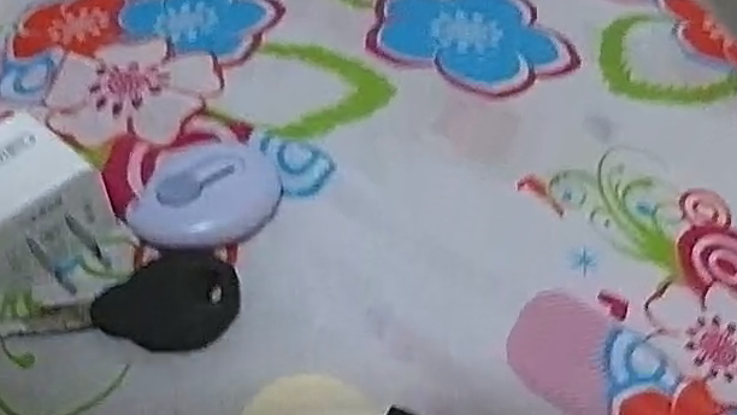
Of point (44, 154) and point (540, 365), point (44, 154) is higher.
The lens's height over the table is 14.7 cm.
